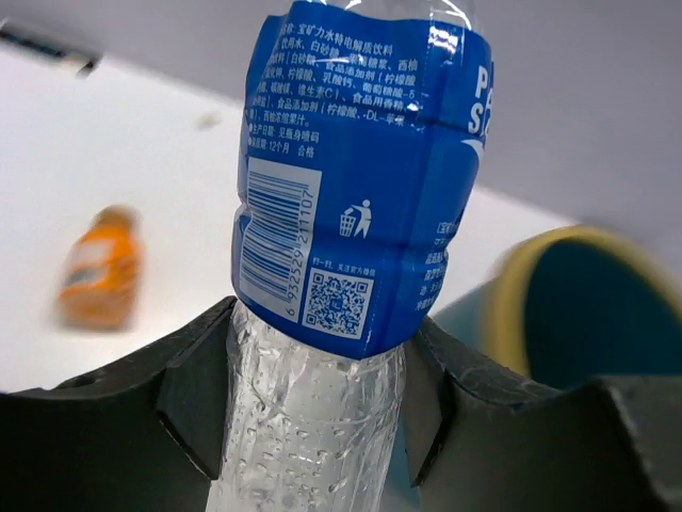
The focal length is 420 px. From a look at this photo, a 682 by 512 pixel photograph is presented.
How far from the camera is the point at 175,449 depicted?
0.239ft

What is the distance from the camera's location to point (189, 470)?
0.262 ft

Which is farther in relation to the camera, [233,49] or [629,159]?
[629,159]

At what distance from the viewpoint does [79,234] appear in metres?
0.447

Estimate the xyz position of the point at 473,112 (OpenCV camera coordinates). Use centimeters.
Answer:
(2.8, -3.0, 8.3)

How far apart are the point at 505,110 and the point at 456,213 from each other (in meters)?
0.595

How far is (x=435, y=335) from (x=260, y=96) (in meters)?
0.069

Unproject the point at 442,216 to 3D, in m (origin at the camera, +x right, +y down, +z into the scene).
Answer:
(0.023, -0.009, 0.088)

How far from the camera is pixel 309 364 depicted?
0.337 ft

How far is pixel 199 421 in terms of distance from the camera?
86 mm

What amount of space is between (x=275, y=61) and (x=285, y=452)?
0.093 meters

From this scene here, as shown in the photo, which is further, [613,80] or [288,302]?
[613,80]

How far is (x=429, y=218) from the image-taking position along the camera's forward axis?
86 millimetres

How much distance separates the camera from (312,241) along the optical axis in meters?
0.086

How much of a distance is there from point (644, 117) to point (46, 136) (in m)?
0.795

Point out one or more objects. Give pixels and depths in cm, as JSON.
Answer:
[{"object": "orange bottle", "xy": [101, 267], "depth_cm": 38.9}, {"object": "blue label", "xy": [362, 181], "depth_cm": 8.1}]

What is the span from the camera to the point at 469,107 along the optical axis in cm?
8.2

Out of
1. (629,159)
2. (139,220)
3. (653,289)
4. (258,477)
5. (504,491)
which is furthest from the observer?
(629,159)
